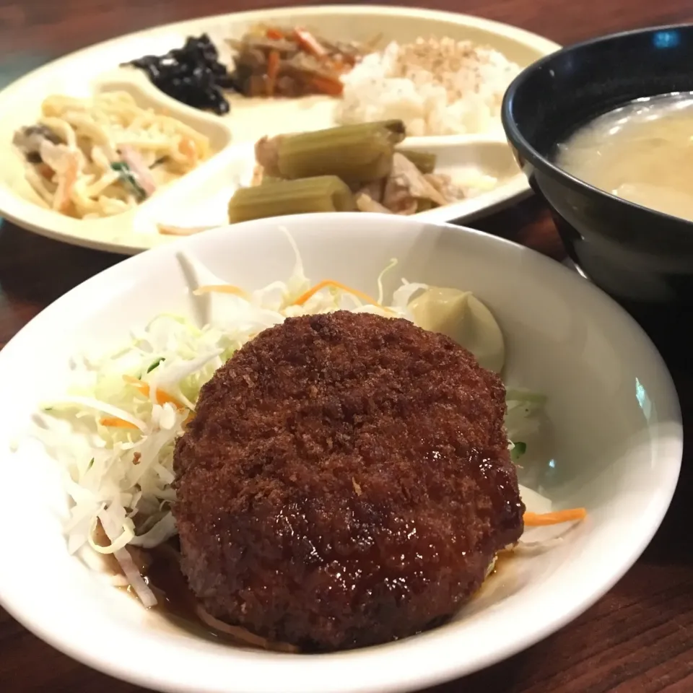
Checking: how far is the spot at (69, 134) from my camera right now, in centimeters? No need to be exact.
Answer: 46cm.
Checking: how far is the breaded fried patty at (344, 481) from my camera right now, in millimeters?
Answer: Its depth is about 242mm.
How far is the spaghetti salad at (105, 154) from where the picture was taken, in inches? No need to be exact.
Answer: That's 18in.
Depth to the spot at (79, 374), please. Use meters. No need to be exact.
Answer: The depth is 0.29m.
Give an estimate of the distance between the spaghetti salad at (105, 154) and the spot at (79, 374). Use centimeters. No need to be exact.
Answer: Roughly 20cm.
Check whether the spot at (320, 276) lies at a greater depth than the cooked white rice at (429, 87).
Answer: no
